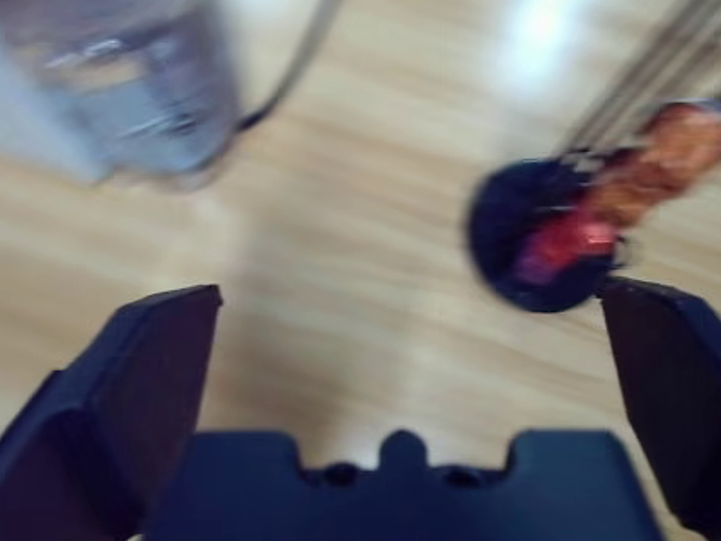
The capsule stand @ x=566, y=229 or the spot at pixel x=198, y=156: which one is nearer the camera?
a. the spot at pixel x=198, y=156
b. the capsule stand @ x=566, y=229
b
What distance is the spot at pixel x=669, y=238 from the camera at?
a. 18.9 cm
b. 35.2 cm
b
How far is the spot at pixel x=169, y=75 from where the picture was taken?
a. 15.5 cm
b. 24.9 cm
b
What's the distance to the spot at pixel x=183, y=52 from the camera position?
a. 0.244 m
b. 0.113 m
a
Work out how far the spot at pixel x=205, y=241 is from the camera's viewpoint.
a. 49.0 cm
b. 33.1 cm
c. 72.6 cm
b
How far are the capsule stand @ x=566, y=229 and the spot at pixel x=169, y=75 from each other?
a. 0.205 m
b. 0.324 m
a
